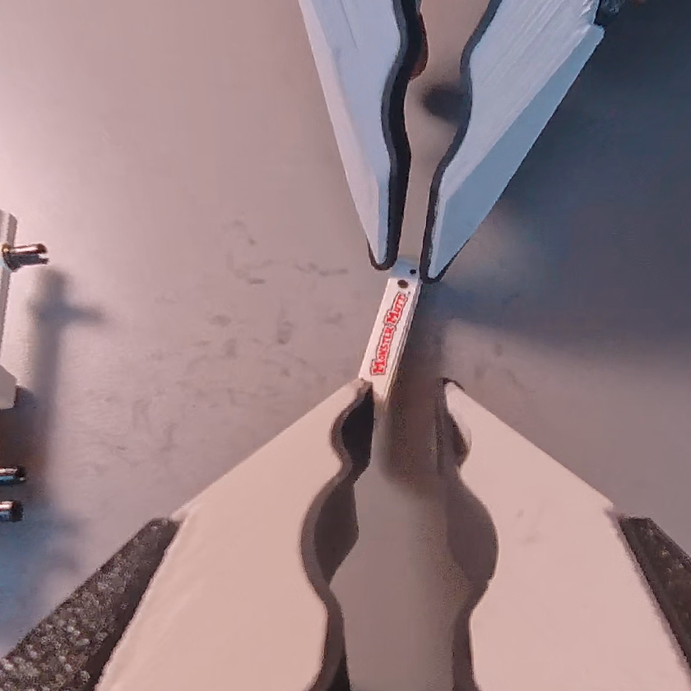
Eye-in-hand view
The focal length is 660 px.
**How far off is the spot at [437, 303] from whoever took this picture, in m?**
0.182 m

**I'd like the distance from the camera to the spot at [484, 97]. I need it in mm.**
148 mm

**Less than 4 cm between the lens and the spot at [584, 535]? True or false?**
False

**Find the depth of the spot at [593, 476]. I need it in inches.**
6.2 in

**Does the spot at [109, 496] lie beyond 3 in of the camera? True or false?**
True

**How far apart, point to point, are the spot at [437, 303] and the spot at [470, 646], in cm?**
12.0 cm

